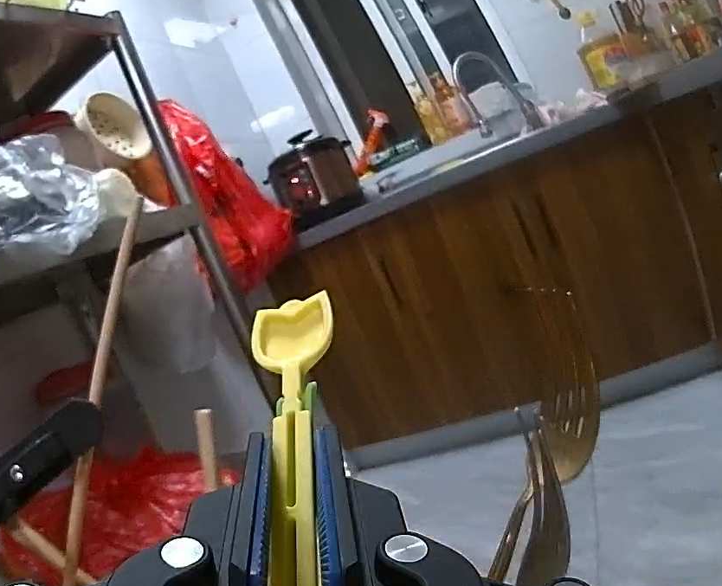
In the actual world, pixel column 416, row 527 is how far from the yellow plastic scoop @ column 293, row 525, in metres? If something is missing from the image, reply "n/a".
1.31 m
